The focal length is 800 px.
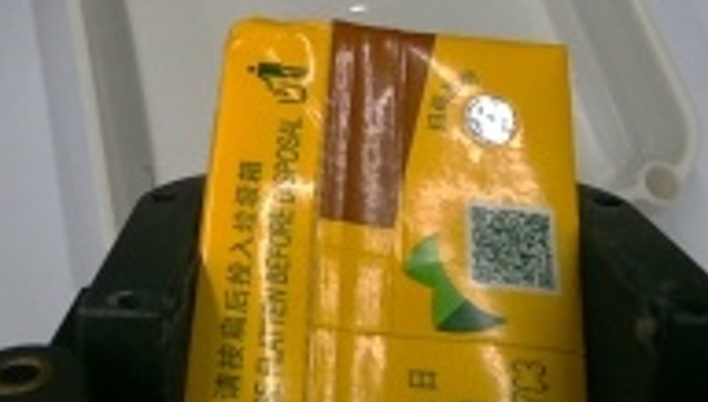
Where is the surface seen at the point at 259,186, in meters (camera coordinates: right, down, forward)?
(-0.010, -0.002, 0.088)

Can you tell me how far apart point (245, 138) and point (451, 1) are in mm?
265

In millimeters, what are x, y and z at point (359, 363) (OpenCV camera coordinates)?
(0, 16, 82)

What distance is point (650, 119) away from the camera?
1.013ft

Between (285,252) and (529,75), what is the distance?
36mm

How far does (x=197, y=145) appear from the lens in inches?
11.70

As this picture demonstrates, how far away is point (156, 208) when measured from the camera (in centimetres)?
9.0

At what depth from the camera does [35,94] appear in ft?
0.973

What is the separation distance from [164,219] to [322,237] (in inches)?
0.69

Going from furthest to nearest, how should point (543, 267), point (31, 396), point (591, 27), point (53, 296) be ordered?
point (591, 27), point (53, 296), point (543, 267), point (31, 396)

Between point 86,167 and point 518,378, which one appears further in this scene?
point 86,167

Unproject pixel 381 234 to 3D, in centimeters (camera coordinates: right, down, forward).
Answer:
(0.3, 0.3, 8.7)

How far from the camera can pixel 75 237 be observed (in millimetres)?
281

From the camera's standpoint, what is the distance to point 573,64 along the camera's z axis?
0.334 m

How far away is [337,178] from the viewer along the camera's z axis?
0.089 metres

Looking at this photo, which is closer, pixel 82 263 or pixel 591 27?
pixel 82 263

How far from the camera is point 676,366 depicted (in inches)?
2.85

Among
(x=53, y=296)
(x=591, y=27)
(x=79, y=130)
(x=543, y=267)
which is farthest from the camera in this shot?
(x=591, y=27)

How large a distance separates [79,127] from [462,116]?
0.233 meters

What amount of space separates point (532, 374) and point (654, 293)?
1.5 cm

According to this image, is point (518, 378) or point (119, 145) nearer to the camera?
point (518, 378)

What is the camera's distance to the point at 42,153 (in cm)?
28.9
